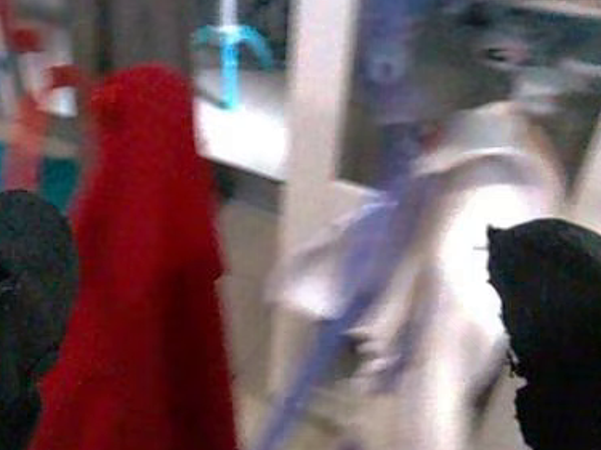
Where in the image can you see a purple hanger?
(403, 4)

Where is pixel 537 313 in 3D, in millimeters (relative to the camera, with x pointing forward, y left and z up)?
(95, -33, -12)

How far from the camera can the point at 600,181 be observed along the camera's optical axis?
0.621 metres

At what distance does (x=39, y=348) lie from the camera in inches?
3.22

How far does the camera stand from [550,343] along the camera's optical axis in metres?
0.092

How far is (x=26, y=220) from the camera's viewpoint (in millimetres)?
88

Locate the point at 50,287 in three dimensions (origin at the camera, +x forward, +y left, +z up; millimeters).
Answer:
(86, 34, -9)

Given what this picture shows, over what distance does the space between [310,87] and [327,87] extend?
2.1cm

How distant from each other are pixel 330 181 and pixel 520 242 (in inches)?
26.25

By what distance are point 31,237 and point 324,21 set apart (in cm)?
60.2

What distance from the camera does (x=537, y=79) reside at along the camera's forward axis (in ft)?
2.281

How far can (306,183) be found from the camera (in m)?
0.779

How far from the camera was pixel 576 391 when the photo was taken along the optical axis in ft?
0.285

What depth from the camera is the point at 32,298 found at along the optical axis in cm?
8.1

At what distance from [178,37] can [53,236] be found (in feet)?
3.429
